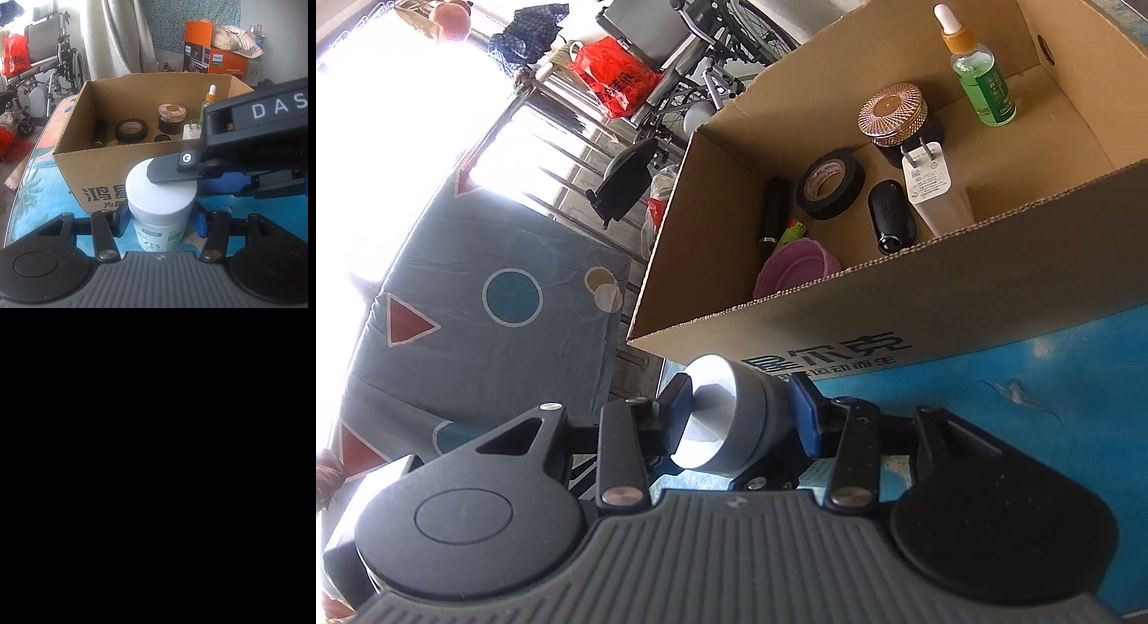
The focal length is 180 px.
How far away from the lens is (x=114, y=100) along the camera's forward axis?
1.141 ft

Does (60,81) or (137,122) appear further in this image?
(60,81)

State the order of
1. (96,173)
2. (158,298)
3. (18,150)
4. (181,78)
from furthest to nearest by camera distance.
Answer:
1. (18,150)
2. (181,78)
3. (96,173)
4. (158,298)

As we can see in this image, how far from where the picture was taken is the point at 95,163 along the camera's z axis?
0.17 metres

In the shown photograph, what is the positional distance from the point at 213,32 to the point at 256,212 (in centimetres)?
140.6

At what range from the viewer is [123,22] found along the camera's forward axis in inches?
37.88

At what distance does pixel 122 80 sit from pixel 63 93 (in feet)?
3.79

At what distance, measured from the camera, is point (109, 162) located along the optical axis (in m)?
0.17

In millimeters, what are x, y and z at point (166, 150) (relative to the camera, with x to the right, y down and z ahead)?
(12, -4, 167)

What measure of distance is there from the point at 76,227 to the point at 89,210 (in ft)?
0.50

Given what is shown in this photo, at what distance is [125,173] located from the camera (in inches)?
7.17

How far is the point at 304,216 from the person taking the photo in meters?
0.21

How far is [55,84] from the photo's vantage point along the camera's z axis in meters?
0.98

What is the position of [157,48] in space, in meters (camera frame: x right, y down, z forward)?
(0.024, -1.196, 1.757)

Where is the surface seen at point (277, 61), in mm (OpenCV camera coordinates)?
(1901, -1484, 1976)

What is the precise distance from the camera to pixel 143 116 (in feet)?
1.26

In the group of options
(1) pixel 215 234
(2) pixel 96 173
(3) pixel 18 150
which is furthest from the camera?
(3) pixel 18 150

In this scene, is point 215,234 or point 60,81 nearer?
point 215,234

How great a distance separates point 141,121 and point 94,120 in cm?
9.8

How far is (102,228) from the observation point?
80 mm

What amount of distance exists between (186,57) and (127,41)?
2.209ft

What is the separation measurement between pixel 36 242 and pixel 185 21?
2205mm

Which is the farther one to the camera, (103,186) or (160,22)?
(160,22)
